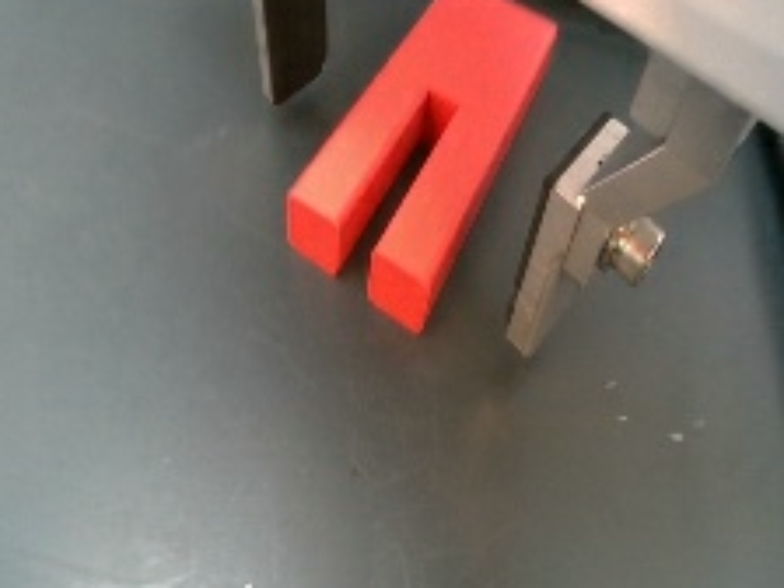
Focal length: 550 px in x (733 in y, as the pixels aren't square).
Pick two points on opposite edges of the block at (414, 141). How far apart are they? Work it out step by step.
Physical size ≈ 4.2 cm
Edges: (350, 110), (491, 180)
Size in the image = √((491 − 350)² + (180 − 110)²) = 157 px
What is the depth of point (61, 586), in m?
0.104
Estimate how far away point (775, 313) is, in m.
0.153
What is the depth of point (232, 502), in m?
0.115
